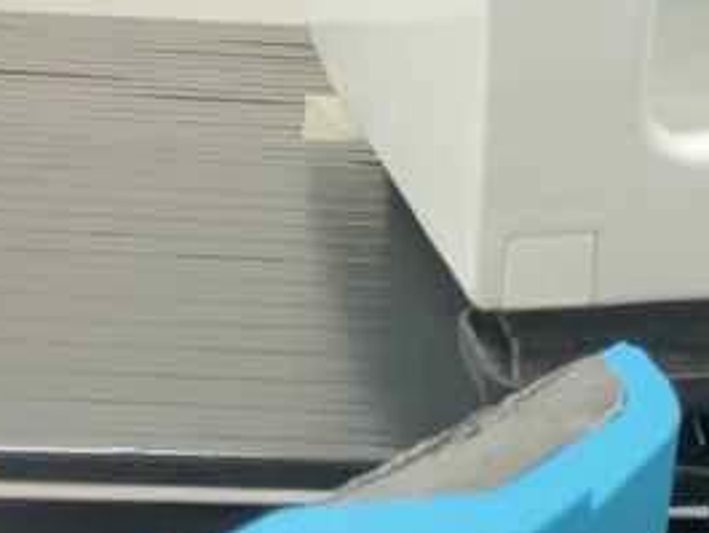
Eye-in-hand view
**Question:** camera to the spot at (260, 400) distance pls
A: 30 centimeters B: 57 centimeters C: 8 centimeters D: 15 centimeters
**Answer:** A

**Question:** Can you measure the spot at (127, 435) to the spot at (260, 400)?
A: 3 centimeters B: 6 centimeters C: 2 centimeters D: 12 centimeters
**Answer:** A

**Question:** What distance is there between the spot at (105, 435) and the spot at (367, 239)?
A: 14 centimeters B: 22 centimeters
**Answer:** A

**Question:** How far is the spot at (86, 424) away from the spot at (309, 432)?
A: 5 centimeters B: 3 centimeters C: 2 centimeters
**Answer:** A

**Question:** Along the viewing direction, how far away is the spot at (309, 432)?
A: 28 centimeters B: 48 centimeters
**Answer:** A

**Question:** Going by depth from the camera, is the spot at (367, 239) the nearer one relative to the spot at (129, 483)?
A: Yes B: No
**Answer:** B

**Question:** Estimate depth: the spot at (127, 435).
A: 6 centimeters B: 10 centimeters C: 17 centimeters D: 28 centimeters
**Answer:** D

